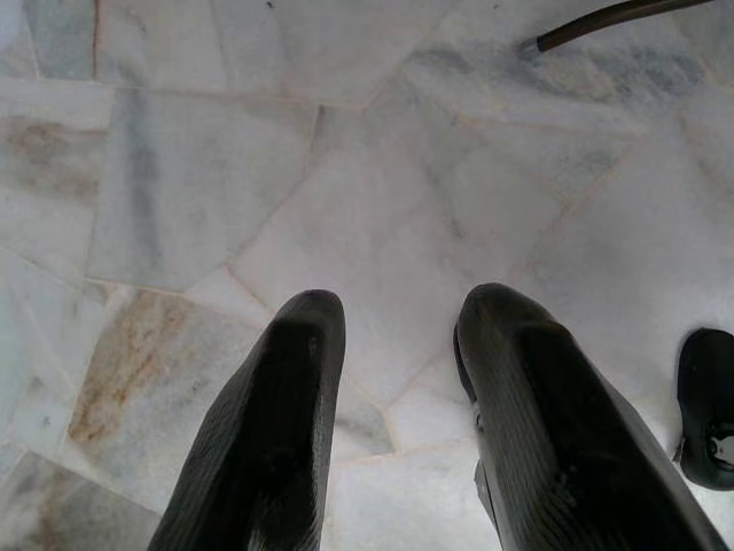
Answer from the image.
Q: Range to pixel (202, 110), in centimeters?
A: About 72.5 cm.
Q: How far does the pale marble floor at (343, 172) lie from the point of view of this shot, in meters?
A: About 0.685 m.
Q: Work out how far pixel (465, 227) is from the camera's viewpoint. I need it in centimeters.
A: About 65.5 cm.
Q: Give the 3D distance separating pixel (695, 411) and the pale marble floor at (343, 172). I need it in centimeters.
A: About 56.6 cm.
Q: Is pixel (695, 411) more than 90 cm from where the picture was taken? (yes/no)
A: No.
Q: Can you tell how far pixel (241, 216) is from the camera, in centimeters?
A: About 70.6 cm.
